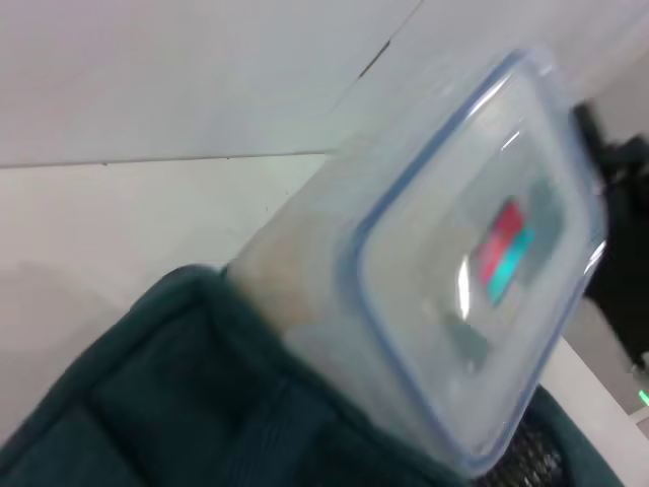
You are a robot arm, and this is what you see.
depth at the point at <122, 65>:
37 centimetres.
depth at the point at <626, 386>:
166 centimetres.
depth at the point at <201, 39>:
39 centimetres.
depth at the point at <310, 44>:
47 centimetres.
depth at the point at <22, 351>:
32 centimetres.
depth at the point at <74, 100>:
37 centimetres.
